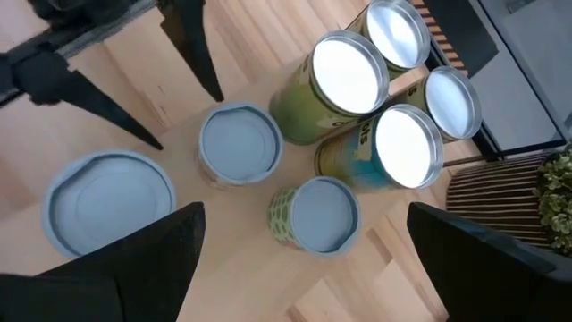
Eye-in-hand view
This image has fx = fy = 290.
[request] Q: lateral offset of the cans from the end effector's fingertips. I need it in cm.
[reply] Left 4.5 centimeters
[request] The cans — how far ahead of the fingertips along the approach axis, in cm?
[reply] 11.5 centimeters
